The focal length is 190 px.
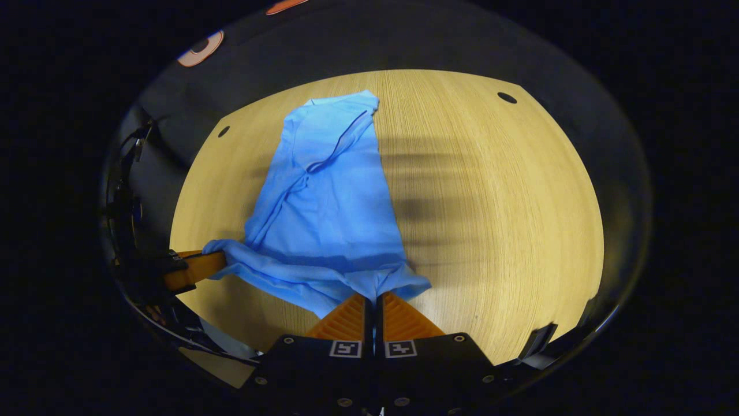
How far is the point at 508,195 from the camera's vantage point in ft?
0.697

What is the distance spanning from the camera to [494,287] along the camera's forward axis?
0.175 metres

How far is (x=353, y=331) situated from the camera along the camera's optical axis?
8.6 centimetres

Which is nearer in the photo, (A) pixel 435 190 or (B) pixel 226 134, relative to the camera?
(A) pixel 435 190

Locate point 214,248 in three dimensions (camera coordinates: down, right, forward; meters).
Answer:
(0.057, -0.221, 0.188)

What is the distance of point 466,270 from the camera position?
190mm

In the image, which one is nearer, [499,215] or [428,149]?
[499,215]

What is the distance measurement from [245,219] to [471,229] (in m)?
0.350

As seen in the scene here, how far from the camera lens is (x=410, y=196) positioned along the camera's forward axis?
0.236 meters

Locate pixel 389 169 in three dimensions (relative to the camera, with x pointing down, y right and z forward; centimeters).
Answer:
(-7.0, 2.8, 25.6)

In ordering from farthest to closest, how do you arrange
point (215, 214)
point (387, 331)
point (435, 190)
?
1. point (215, 214)
2. point (435, 190)
3. point (387, 331)

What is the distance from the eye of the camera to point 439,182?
0.236 metres

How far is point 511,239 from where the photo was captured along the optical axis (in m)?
0.191

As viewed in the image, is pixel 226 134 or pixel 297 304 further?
pixel 226 134

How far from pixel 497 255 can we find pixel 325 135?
0.345 meters

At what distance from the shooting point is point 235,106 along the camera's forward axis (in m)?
0.414

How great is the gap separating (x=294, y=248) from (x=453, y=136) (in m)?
0.315

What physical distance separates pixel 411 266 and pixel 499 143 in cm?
28.0

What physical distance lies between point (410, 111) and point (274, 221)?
32.3 cm

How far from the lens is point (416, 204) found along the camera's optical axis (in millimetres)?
231

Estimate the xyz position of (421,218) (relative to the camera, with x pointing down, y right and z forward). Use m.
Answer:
(0.008, 0.064, 0.223)

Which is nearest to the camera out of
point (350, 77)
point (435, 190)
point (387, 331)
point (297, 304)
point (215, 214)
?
point (387, 331)

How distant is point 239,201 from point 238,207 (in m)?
0.013
